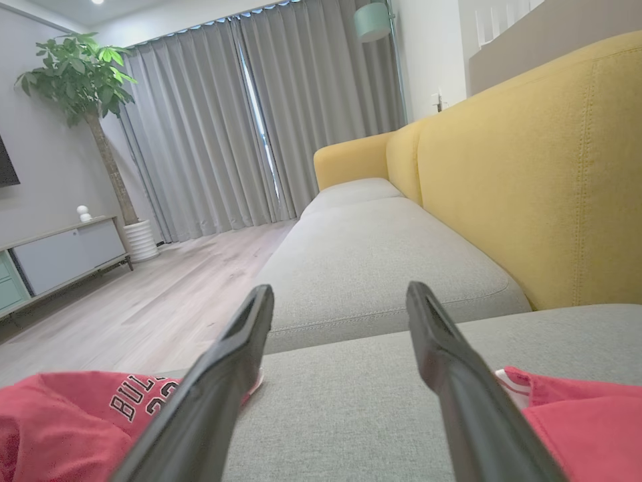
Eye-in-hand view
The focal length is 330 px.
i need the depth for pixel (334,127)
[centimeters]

approx. 346.2 cm

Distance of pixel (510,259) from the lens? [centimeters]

approx. 62.0 cm

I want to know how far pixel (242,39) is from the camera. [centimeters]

approx. 337.1 cm

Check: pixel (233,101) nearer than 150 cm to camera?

no

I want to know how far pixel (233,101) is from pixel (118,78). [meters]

approx. 1.005 m

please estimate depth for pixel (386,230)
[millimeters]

approx. 913 mm

